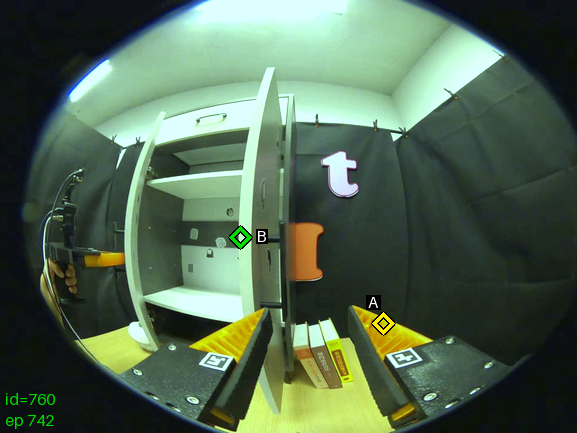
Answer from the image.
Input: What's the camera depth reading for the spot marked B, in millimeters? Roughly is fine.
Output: 205
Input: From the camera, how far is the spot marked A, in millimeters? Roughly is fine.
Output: 98
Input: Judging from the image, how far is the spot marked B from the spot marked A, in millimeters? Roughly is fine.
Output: 166
